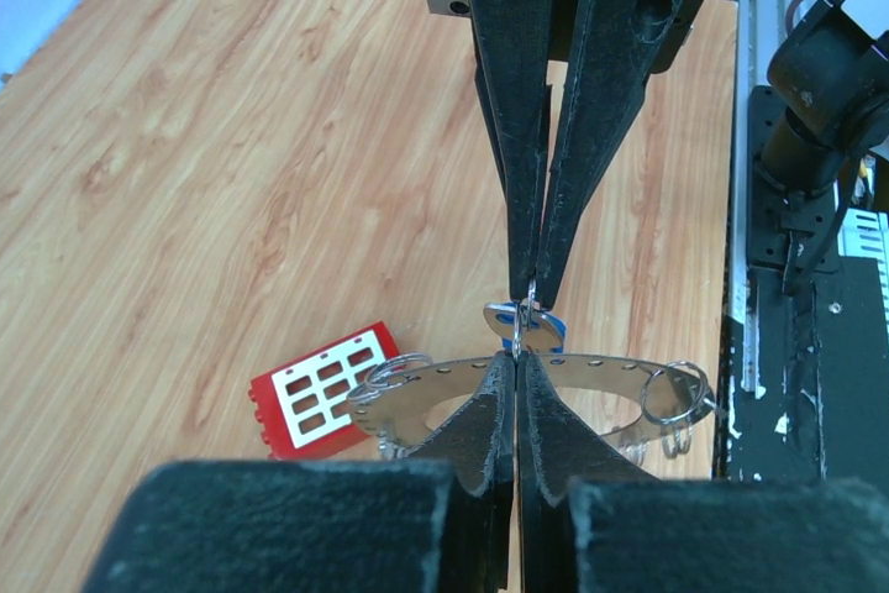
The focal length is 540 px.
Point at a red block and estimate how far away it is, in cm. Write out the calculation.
Pixel: (299, 392)
Edges: (311, 353), (353, 444)
Size in the image = √((353 - 311)² + (444 - 353)²) = 100 px
Physical size ≈ 6.7 cm
Depth = focal length × physical size / size in the image = 540 × 6.7 / 100 = 36.2 cm
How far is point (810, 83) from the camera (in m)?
0.357
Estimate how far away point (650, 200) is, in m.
0.460
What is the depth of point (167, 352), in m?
0.399
